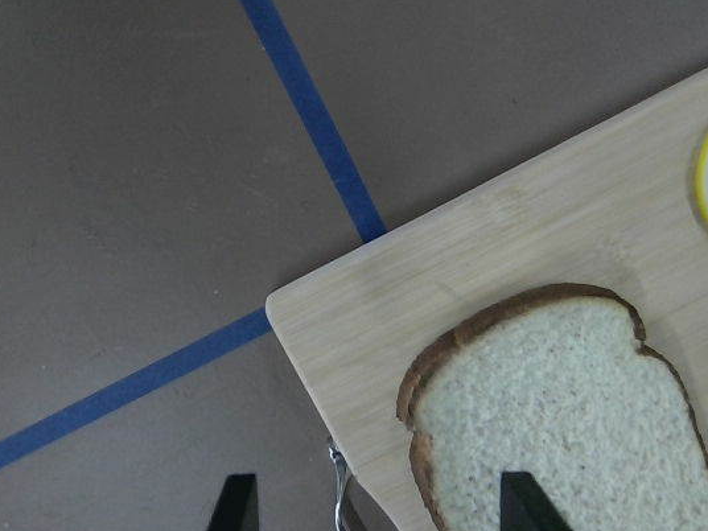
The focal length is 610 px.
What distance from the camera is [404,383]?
0.226 m

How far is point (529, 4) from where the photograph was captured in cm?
22.2

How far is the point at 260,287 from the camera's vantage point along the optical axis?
0.233 m

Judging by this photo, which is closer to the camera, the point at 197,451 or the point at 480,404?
the point at 480,404

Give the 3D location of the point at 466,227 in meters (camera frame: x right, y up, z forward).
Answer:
(0.040, 0.013, 0.220)

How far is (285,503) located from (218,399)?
0.053 meters

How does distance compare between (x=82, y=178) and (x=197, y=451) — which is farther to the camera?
(x=197, y=451)

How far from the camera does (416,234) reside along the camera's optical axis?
0.219 meters

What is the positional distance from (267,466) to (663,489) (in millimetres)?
152

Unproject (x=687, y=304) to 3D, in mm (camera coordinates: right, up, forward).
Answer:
(124, -15, 232)

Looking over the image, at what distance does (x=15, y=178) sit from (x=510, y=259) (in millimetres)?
181

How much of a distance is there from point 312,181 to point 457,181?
54mm

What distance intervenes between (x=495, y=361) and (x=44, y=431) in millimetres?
176

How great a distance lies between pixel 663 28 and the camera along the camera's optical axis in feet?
0.747

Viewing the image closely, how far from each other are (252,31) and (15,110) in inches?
3.49

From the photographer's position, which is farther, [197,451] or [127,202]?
[197,451]

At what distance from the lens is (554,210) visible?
221mm

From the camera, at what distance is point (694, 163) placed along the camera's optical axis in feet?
0.728

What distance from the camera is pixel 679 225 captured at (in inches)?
8.88

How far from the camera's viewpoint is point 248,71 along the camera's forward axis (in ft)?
0.717

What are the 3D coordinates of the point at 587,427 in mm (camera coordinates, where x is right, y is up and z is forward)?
(85, -59, 225)
